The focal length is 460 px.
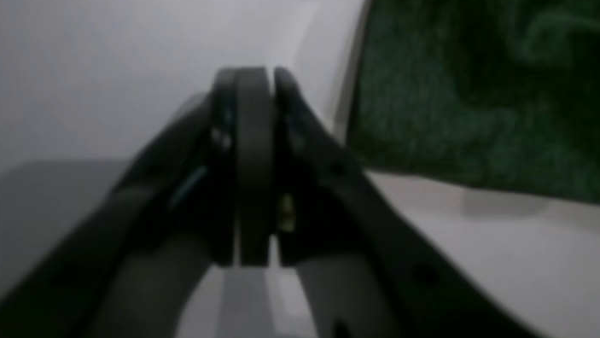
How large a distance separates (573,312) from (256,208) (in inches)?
3.64

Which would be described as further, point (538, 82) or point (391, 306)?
point (538, 82)

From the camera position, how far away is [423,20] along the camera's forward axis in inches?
5.06

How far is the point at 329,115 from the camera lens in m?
0.132

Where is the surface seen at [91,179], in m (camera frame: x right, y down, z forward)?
(-0.064, 0.003, 0.138)

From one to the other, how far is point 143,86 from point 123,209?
0.232 ft

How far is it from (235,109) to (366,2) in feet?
0.169

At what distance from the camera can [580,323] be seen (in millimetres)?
135

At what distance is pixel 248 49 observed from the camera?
0.130 metres

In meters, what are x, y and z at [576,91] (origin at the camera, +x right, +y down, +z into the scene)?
(0.074, -0.021, 0.132)

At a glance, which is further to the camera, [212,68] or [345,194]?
[212,68]

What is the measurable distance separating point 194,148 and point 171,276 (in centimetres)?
2.4

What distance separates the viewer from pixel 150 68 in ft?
0.435

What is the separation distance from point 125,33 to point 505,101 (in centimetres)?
11.1

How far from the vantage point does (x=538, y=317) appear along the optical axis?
136 mm

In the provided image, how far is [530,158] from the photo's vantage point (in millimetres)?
133

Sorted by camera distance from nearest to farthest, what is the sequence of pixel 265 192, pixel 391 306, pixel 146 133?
1. pixel 391 306
2. pixel 265 192
3. pixel 146 133

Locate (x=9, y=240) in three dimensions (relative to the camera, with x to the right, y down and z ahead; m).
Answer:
(-0.093, 0.023, 0.142)

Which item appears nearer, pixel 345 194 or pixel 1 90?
pixel 345 194

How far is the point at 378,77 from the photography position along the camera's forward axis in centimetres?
13.0

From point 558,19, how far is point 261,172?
0.299ft

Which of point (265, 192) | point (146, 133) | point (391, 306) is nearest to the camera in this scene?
point (391, 306)

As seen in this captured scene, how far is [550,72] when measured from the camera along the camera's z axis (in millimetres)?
130
